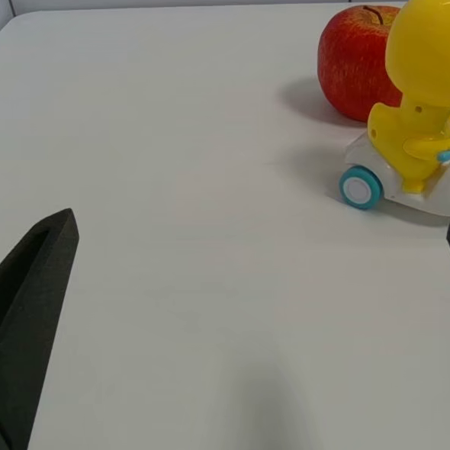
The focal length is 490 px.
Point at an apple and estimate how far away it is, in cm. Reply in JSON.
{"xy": [355, 81], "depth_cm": 33.9}
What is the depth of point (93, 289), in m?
0.25
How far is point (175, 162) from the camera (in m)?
0.34
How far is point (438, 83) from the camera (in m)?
0.23
